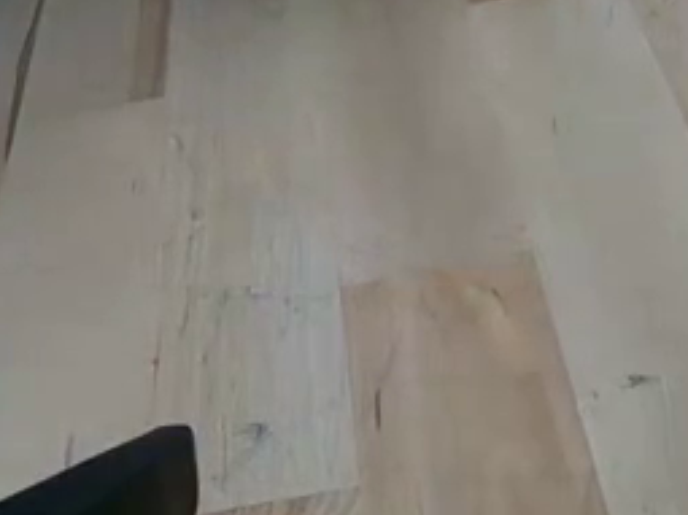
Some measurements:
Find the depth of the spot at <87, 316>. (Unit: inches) approx. 8.1 inches
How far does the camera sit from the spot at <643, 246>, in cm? approx. 18.4 centimetres
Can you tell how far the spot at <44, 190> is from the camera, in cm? approx. 23.8 centimetres
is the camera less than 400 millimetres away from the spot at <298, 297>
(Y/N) Y
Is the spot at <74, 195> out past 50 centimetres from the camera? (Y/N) N
